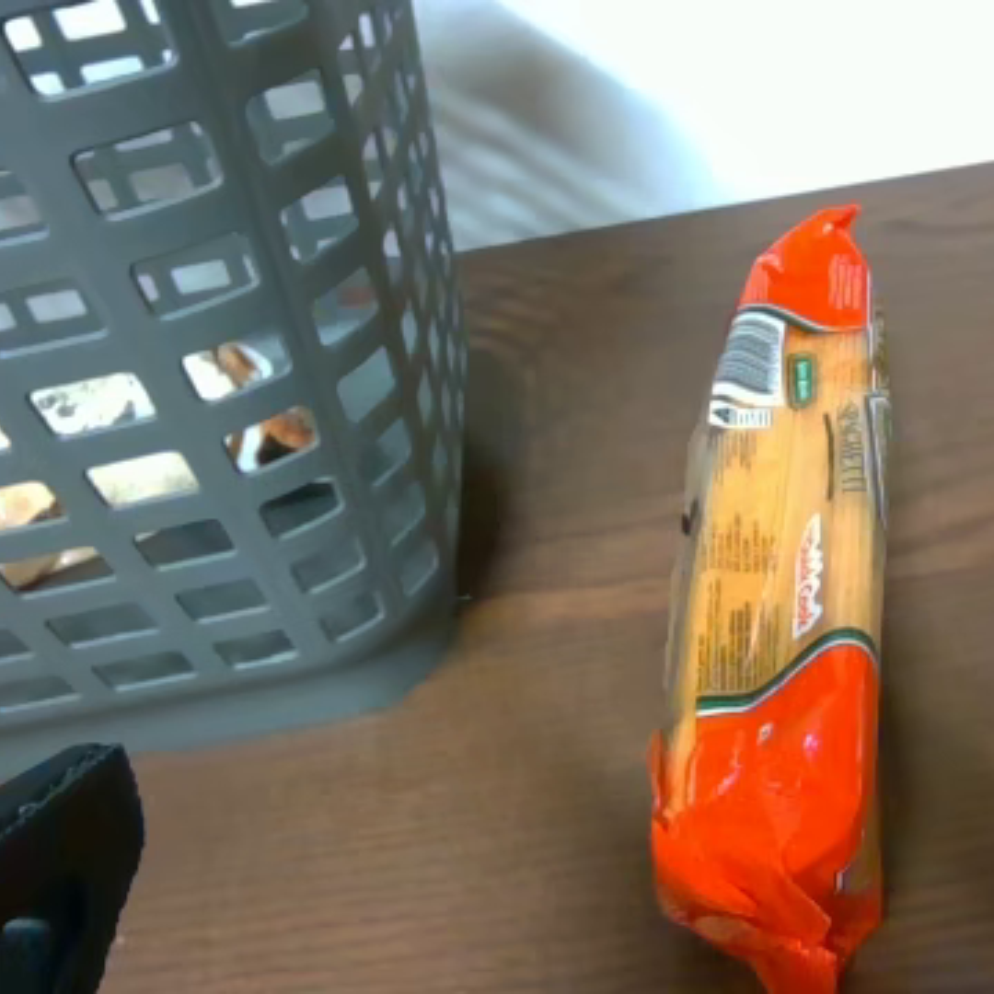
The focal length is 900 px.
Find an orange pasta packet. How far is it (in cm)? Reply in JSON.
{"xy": [763, 755], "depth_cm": 19.8}
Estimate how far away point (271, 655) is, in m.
0.262
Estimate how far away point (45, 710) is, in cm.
26.5
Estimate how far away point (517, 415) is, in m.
0.429
